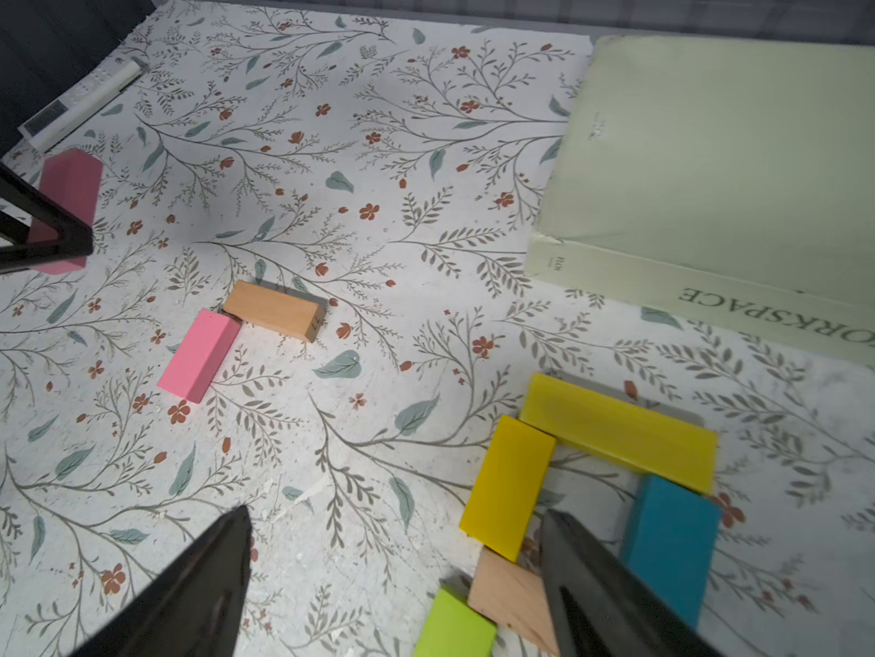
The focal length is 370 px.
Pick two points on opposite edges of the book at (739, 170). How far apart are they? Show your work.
Physical size: about 18.2 cm
Opposite edges: (732, 329), (746, 40)
Size in the image = sqrt((746 - 732)^2 + (329 - 40)^2) = 289 px
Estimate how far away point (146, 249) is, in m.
0.341
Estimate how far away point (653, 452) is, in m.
0.184
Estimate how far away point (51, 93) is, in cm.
50.4
